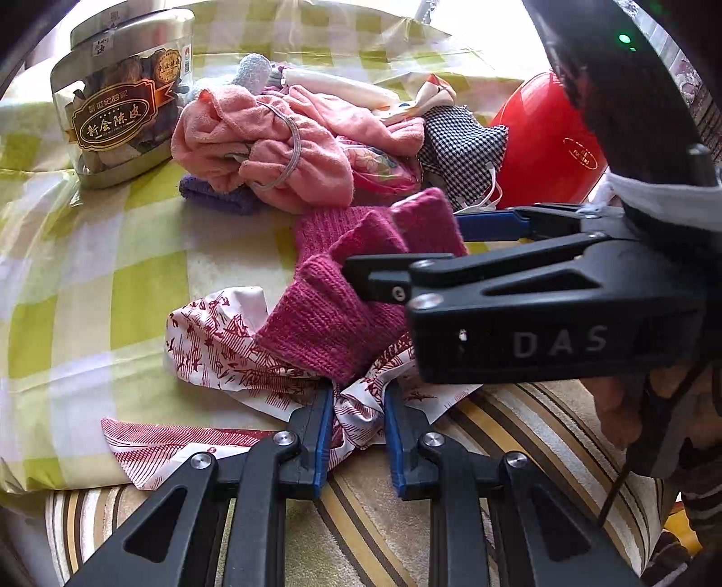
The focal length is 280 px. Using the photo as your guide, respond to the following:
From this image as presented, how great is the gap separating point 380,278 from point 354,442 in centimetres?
6.5

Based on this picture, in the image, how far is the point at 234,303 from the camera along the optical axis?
0.103 meters

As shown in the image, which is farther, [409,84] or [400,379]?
[409,84]

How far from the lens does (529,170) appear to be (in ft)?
0.643

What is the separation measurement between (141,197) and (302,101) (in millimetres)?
150

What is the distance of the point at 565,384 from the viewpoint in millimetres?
139

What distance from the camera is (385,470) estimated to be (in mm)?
105

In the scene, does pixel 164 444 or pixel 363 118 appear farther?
pixel 363 118

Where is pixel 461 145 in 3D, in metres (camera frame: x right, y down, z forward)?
(0.082, -0.128, 0.177)

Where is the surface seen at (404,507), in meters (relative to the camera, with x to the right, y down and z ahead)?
(0.019, 0.079, 0.090)

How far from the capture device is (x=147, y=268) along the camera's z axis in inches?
5.30

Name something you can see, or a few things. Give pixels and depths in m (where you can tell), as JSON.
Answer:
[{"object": "red flask", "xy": [546, 140], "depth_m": 0.167}, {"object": "striped cushion", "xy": [361, 542], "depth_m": 0.077}, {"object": "red-and-white printed cloth", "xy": [216, 343], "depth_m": 0.100}, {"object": "clear jar", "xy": [122, 100]}]

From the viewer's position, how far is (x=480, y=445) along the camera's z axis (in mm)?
113

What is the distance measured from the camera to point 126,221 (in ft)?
0.470

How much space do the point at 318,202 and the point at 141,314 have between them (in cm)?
12.2

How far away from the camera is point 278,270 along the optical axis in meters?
0.156

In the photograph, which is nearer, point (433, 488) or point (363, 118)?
point (433, 488)

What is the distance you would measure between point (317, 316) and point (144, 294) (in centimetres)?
11.2
